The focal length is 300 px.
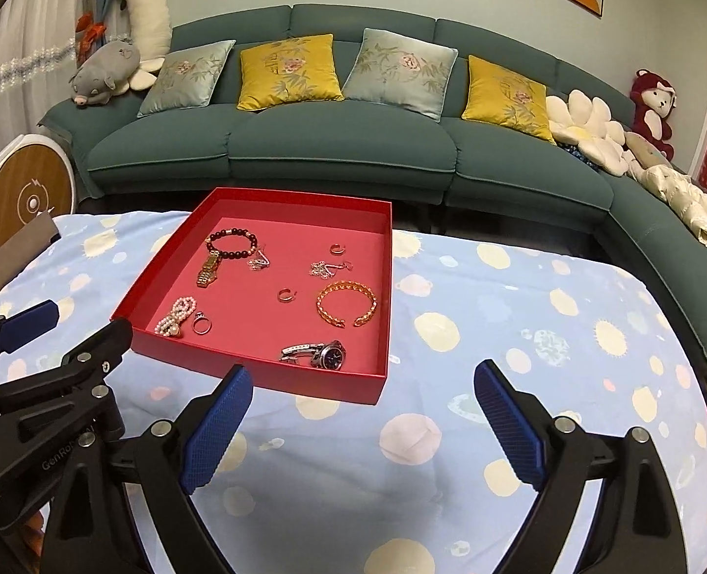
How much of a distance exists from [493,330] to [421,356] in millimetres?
90

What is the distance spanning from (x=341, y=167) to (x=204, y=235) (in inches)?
22.34

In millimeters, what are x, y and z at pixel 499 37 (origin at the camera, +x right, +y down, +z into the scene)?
(718, -1236, 982)

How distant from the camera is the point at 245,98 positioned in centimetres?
97.2

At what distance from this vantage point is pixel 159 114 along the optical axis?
3.072 feet

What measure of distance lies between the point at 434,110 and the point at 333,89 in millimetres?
412

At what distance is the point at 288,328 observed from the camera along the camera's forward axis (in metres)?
0.278

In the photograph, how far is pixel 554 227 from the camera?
1.103 m

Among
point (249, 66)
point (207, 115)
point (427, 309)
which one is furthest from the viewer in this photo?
point (249, 66)

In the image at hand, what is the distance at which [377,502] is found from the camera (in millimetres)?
171

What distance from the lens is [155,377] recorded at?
0.221 metres

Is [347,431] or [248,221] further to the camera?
[248,221]

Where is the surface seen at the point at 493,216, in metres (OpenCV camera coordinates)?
(0.627, -0.314, 1.225)

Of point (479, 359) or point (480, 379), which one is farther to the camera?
point (479, 359)

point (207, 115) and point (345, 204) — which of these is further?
point (207, 115)

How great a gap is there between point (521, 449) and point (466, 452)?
0.160 metres

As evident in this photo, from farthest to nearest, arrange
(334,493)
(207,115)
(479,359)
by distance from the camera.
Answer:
(207,115) > (479,359) > (334,493)

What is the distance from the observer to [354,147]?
800 mm

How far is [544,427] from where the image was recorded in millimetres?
66

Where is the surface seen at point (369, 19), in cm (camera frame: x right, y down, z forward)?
(6.4, -125.1, 100.2)

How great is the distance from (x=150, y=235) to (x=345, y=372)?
36.3 cm

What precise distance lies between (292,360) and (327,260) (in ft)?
0.464

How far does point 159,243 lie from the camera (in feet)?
1.161
